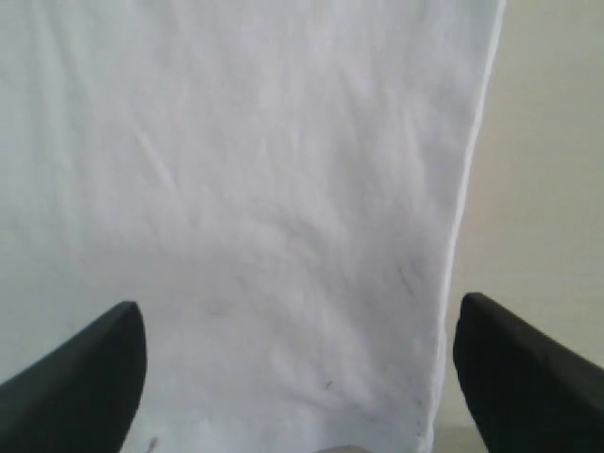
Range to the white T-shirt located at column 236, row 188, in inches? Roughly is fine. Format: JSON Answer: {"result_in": 6}
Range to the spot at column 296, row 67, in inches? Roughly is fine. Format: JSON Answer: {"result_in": 5}
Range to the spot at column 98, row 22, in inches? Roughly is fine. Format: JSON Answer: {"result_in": 5}
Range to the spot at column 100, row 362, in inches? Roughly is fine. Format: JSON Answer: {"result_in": 4}
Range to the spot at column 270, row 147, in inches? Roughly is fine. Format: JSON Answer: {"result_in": 6}
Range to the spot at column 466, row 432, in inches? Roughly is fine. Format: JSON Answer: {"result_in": 8}
